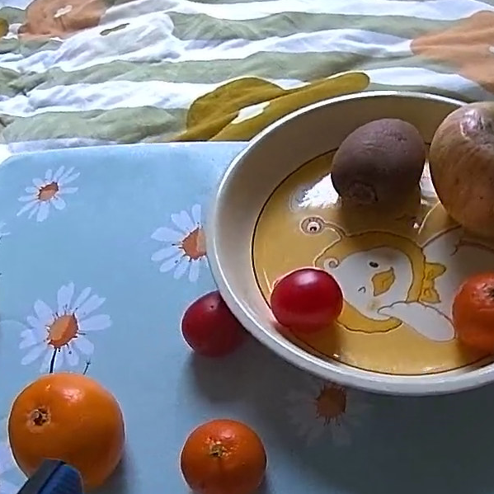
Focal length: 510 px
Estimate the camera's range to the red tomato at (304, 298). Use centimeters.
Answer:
The red tomato at (304, 298) sits about 23.0 cm away.
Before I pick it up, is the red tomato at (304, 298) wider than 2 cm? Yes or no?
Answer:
yes
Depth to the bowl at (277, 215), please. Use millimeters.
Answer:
Somewhere near 289 mm.
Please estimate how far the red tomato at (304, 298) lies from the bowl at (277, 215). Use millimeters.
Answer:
The distance is about 78 mm.
